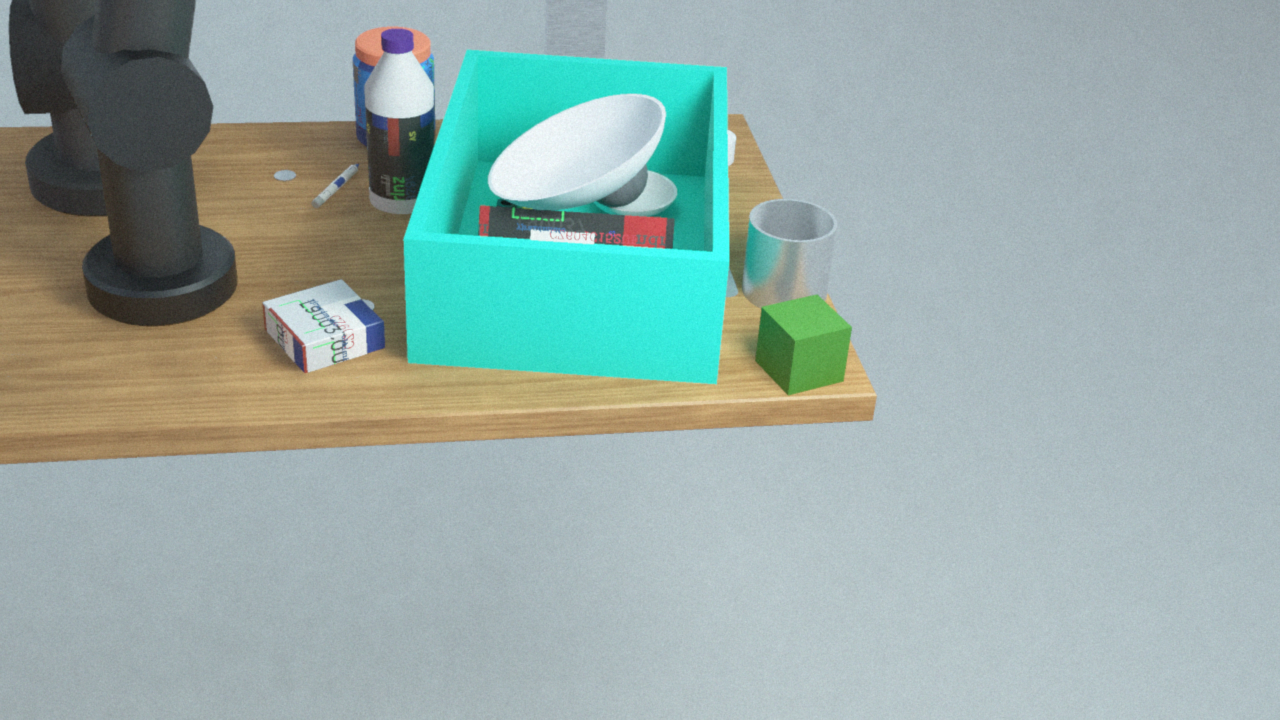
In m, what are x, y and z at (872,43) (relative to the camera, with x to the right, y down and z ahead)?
(0.627, -0.854, 4.245)

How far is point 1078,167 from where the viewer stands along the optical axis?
12.122 ft

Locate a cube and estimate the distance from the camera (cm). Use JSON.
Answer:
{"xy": [803, 344], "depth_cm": 128.8}

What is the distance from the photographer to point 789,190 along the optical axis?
3.520 metres

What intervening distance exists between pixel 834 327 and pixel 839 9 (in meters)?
3.303

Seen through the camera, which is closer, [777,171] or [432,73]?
[432,73]

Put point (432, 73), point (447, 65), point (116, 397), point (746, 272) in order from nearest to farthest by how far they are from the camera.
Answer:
point (116, 397)
point (746, 272)
point (432, 73)
point (447, 65)

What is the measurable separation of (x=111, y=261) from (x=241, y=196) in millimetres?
205

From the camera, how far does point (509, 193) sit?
4.566 ft

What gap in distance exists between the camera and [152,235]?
1.322m

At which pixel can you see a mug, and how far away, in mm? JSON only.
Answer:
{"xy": [787, 259], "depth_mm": 1385}

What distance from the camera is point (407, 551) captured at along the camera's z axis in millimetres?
2457

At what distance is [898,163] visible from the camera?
366.0 centimetres

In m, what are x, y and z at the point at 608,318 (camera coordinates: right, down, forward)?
(-0.026, -0.034, 1.288)

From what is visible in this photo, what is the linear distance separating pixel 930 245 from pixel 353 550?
4.901ft

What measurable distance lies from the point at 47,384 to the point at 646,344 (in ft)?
1.592

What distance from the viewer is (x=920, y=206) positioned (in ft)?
11.455

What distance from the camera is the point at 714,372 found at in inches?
51.71

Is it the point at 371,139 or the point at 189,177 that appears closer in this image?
the point at 189,177
